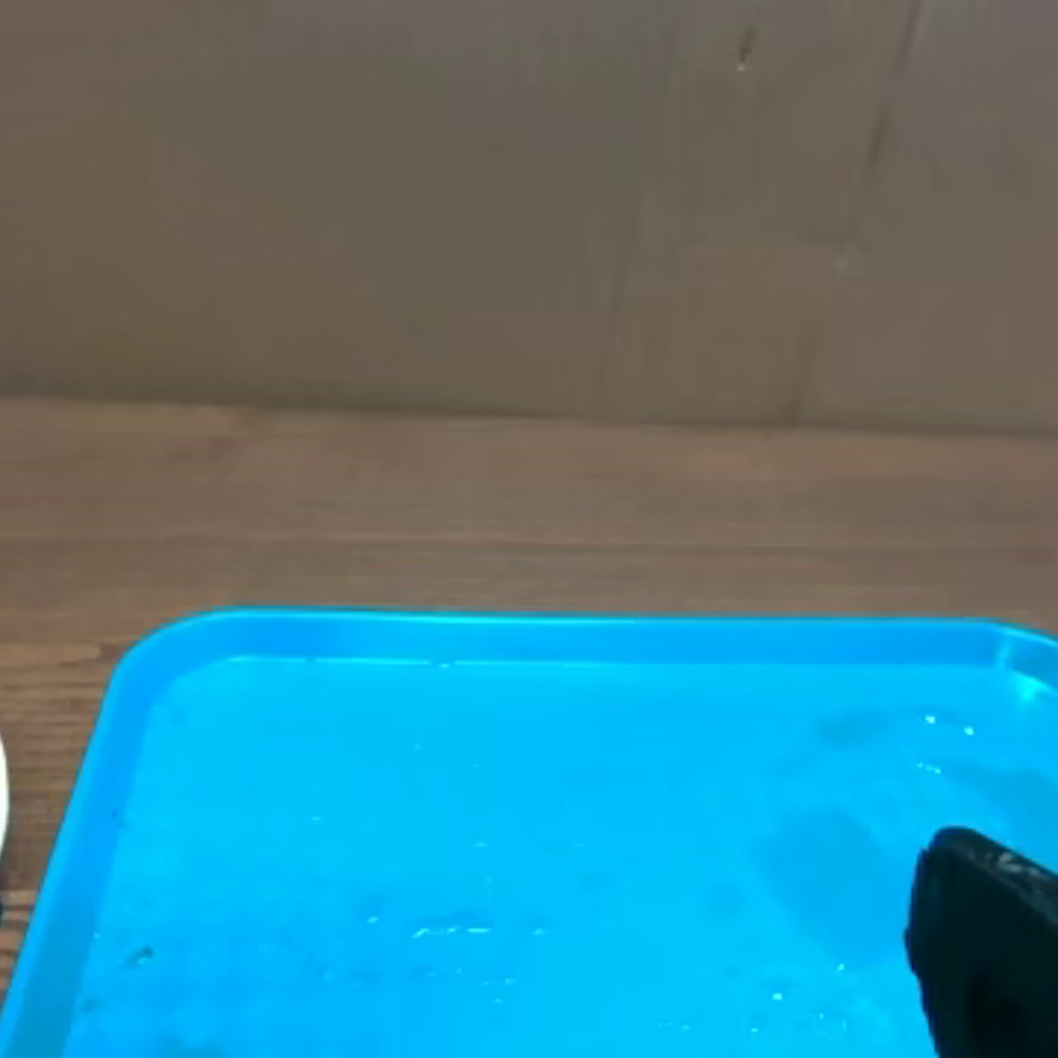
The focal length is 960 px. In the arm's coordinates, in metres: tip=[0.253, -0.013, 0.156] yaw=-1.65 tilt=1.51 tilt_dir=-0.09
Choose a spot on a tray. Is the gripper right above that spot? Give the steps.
Tray: pixel (456, 836)
Going straight down, the gripper lands: below the picture
Offset right in the picture ≈ 0.018 m
Offset up in the picture ≈ 0.153 m
Picture right, in the arm's axes = (cos(yaw), sin(yaw)) = (cos(-1.65), sin(-1.65)) = (-0.079, -0.997)
Picture up, in the arm's axes = (-sin(yaw), cos(yaw)) = (0.997, -0.079)
Move = offset right × picture right + offset up × picture up = 0.018 × (-0.079, -0.997) + 0.153 × (0.997, -0.079) = (0.151, -0.030) m
Target = tip + move = (0.253, -0.013) + (0.151, -0.030) = (0.404, -0.043) m
Length of the move = √(0.151² + (-0.030)²) = 0.154 m
Lined up (within 0.02 m)? 0.154 ≥ 0.02, so no
